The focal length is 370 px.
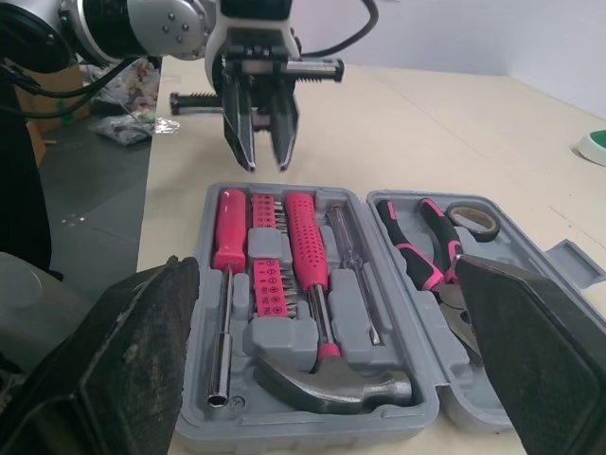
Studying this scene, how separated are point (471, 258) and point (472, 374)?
0.386ft

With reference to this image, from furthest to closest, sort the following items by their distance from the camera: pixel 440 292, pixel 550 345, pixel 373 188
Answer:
pixel 373 188 → pixel 440 292 → pixel 550 345

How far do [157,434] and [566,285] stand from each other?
0.276m

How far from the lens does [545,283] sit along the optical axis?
72 mm

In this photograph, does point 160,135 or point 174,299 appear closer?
point 174,299

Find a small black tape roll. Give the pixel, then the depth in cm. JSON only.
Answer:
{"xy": [471, 219], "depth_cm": 32.0}

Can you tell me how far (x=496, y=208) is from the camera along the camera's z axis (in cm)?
32.3

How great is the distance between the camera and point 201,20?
0.919 ft

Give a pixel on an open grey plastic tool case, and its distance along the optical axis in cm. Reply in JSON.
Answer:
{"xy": [313, 430], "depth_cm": 15.0}

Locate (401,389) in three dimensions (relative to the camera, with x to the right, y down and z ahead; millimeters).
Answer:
(44, 73, 170)

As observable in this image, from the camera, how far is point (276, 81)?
0.823 feet

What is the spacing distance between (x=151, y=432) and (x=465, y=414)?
15.0cm

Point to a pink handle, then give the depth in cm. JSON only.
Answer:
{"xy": [306, 242], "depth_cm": 25.1}

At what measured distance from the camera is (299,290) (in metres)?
0.229

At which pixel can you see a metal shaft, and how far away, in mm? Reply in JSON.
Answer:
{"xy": [221, 365], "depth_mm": 171}

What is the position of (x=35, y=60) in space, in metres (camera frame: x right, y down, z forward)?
(-0.206, -0.130, 0.282)

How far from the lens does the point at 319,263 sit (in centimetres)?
23.7

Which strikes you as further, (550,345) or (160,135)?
(160,135)

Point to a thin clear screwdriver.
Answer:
(346, 256)

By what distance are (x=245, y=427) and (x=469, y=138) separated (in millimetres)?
489

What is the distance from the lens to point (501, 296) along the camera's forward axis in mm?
79

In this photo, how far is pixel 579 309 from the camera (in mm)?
65
